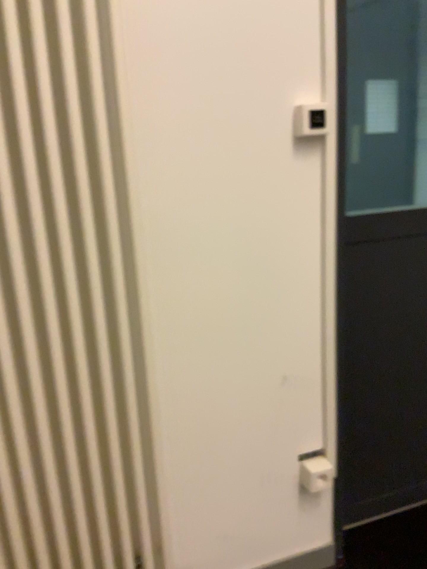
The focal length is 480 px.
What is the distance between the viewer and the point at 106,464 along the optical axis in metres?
1.10

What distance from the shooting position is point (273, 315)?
4.07 feet

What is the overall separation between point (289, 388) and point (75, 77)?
910 mm

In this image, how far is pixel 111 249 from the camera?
100cm

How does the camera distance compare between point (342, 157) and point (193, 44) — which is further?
point (342, 157)

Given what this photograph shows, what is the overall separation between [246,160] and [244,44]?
0.82ft

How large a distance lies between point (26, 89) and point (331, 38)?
694 mm

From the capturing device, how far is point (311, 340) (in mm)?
1293

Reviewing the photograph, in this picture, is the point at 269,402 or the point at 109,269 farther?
the point at 269,402

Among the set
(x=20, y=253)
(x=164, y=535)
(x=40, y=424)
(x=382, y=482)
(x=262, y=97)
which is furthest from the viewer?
(x=382, y=482)

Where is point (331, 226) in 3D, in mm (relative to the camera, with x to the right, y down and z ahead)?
(311, -135, 1266)

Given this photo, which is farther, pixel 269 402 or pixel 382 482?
pixel 382 482

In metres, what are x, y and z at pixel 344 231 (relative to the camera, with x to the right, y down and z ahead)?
(0.36, -0.13, 1.33)

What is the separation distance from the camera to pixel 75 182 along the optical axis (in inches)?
38.7

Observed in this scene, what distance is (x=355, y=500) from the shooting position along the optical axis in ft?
5.29

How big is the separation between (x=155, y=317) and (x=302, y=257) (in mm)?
402

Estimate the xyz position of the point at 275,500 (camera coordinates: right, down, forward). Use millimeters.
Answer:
(179, 628, 1367)

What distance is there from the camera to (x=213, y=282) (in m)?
1.17

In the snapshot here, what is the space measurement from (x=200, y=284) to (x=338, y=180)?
46cm

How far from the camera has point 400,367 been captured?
154 centimetres

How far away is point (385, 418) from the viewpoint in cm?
158

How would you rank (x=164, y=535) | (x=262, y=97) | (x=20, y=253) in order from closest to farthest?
(x=20, y=253) < (x=262, y=97) < (x=164, y=535)

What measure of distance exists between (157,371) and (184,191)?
433 mm
